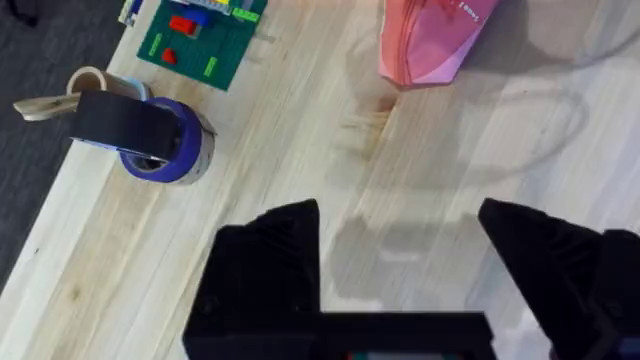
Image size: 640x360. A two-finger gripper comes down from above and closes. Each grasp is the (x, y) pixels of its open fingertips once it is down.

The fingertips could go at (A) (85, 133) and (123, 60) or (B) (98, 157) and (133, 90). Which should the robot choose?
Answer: B

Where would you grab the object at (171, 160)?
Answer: [[107, 159], [134, 90]]

